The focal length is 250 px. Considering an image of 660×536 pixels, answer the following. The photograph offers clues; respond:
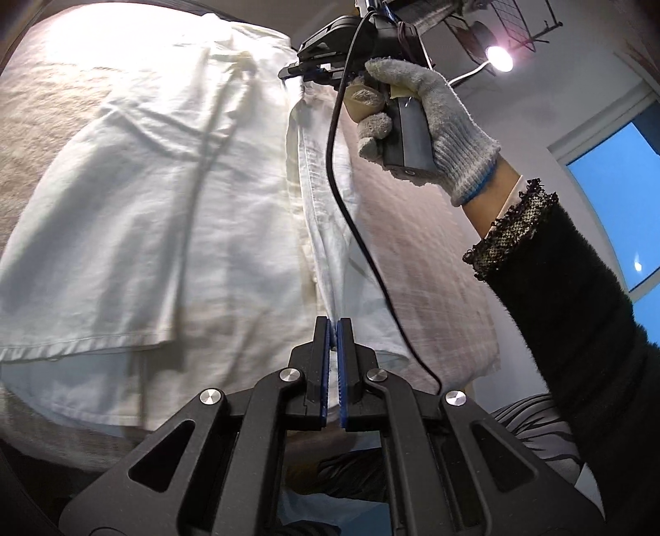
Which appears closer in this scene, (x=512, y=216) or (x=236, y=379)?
(x=236, y=379)

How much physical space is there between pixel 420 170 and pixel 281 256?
12.0 cm

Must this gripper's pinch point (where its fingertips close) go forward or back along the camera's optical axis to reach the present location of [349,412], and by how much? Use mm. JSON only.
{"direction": "back", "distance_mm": 64}

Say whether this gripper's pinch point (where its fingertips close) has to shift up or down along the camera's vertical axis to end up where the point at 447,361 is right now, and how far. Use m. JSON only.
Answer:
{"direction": "down", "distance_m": 0.089}

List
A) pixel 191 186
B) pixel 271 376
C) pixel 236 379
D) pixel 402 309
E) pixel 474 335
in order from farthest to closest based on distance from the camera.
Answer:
pixel 474 335
pixel 402 309
pixel 191 186
pixel 236 379
pixel 271 376

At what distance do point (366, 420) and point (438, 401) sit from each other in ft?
0.080

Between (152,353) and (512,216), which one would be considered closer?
(152,353)

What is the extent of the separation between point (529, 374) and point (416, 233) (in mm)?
998

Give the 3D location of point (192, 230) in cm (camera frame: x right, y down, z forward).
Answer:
(-7.9, -2.0, 13.1)

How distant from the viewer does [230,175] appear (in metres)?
0.169

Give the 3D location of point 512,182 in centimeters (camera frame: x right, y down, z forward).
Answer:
(13.6, -6.1, 14.7)

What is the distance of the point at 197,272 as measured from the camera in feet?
0.403

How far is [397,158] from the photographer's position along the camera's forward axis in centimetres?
17.3

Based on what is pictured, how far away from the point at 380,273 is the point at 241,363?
16.7 centimetres

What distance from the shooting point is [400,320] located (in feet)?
0.786

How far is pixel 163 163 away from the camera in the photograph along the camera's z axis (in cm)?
12.5

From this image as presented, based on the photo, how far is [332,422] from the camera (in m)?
0.141

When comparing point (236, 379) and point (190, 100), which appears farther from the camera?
point (190, 100)

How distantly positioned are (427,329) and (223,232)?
9.36 inches

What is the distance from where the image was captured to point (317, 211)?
6.46 inches

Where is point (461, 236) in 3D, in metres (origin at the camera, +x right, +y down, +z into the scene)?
(0.370, -0.079, 0.649)

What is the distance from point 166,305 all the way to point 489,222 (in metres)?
0.213

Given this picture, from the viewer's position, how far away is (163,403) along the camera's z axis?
8.3 cm

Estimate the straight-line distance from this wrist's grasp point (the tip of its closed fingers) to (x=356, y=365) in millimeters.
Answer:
47

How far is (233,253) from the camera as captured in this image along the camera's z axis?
0.471ft

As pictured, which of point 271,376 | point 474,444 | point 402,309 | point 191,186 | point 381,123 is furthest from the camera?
point 402,309

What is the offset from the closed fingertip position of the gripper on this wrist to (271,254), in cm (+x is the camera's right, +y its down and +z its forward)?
(-3.8, -4.1, 3.4)
